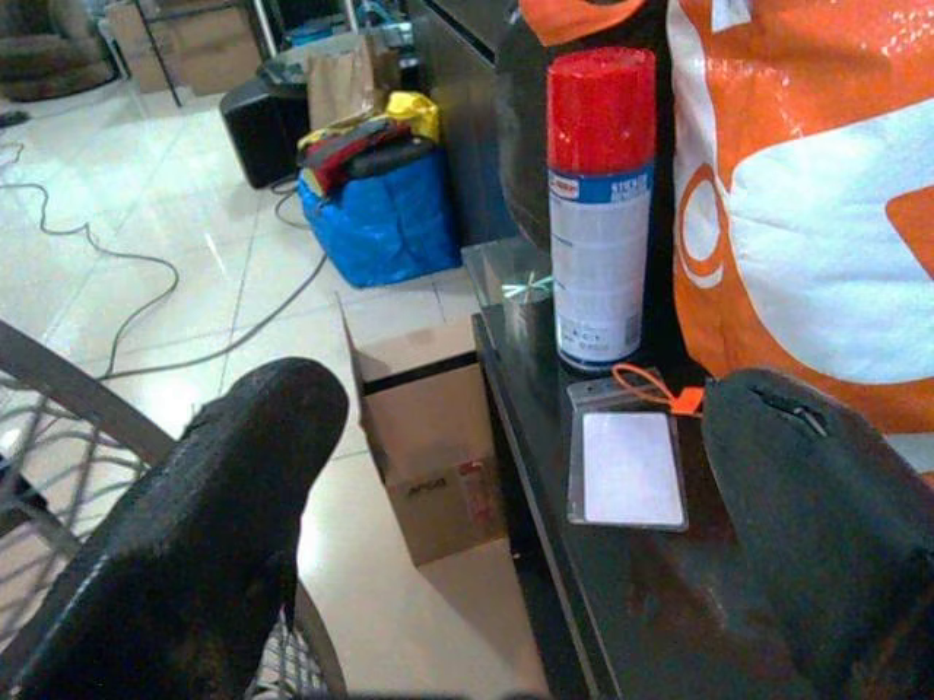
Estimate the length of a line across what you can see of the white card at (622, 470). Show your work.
Actual size ≈ 5.3 cm
Opposite edges: (583, 471), (677, 470)
Size in the image = sqrt((677 - 583)^2 + (471 - 470)^2) = 94 px
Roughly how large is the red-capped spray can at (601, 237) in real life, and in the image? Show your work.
Actual size ≈ 19.7 cm
Opposite edges: (601, 48), (601, 369)
Size in the image = 369 - 48 = 321 px
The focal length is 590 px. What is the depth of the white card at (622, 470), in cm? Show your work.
Distance from the camera = focal length * actual size / size in the image = 590 * 5.3 / 94 = 33.3 cm
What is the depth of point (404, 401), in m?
0.866
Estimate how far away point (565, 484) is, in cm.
35.1
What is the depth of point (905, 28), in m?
0.199
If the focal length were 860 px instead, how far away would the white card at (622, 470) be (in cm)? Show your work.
Distance from the camera = focal length * actual size / size in the image = 860 * 5.3 / 94 = 48.5 cm
